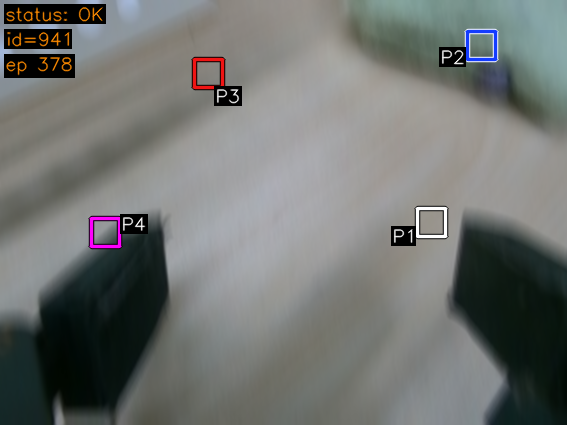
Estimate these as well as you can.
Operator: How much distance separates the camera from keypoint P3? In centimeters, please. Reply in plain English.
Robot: Around 15.0 cm.
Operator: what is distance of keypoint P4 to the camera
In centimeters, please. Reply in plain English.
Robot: 11.4 cm or so.
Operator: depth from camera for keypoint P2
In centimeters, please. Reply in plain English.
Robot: 15.2 cm or so.
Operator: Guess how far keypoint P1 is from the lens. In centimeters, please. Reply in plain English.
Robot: It's 13.4 cm away.
